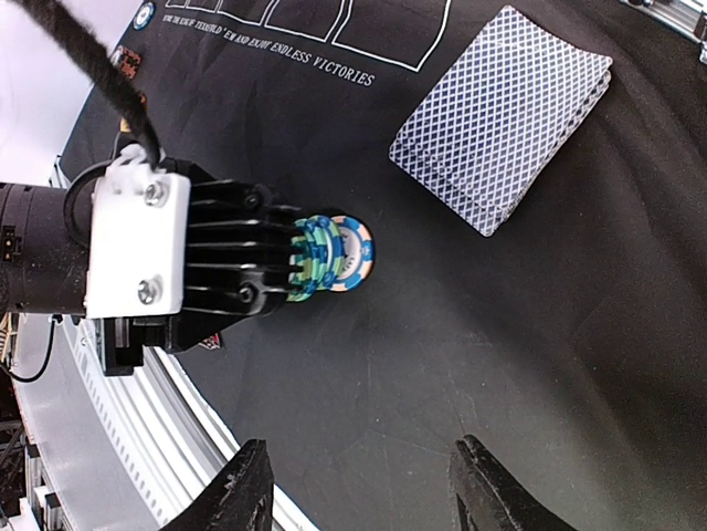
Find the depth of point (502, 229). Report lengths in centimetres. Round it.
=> about 16 cm
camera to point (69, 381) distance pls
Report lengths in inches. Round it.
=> about 15 in
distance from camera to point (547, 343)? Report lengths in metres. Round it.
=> about 0.15 m
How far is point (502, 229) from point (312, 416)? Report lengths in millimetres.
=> about 143 mm
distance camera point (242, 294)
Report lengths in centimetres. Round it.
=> about 9 cm
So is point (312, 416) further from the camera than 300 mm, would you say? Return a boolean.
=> false
